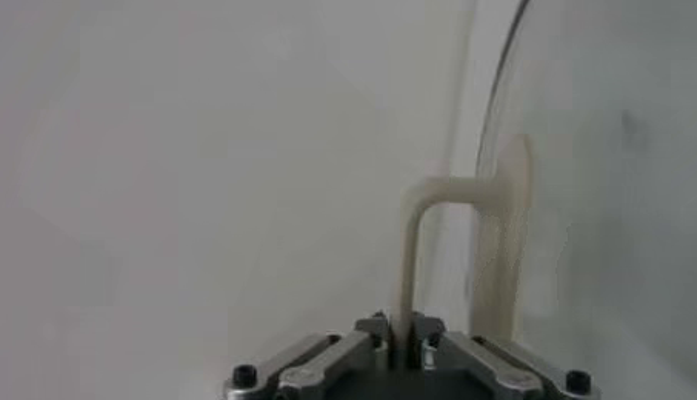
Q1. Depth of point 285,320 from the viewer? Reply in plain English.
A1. Point 285,320 lies at roughly 52.7 centimetres from the camera.

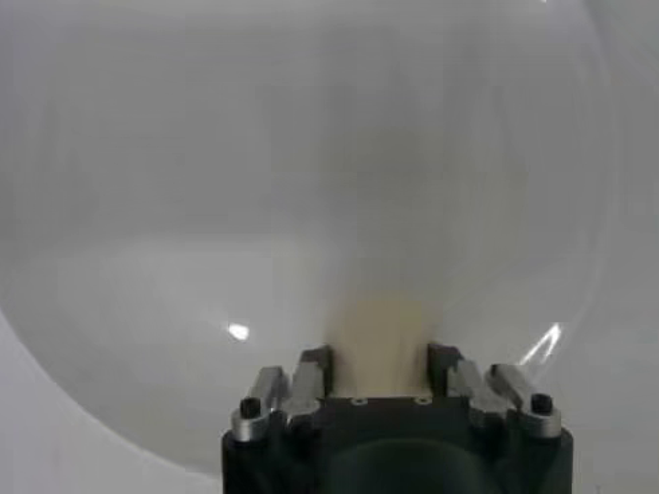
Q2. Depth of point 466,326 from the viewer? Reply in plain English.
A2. Point 466,326 lies at roughly 23.8 centimetres from the camera.

